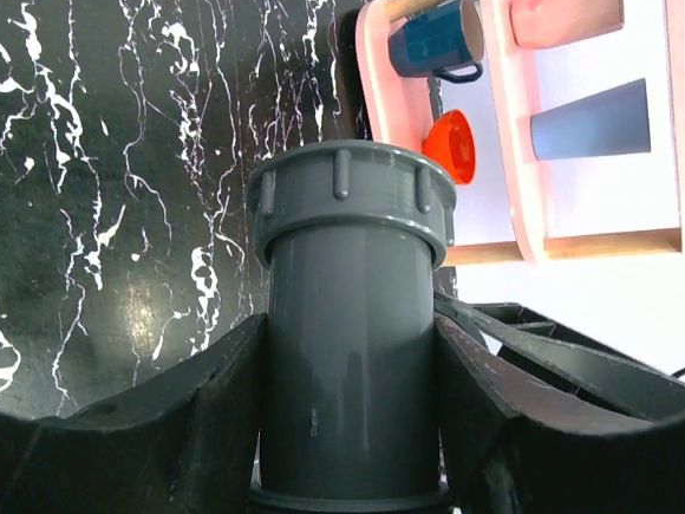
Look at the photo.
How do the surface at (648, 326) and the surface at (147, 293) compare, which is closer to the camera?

surface at (147, 293)

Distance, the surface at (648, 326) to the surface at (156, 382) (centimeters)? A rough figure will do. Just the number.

86

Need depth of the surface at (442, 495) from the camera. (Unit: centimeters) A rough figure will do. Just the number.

11

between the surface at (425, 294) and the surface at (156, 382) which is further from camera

surface at (425, 294)

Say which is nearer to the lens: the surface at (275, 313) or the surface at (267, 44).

surface at (275, 313)

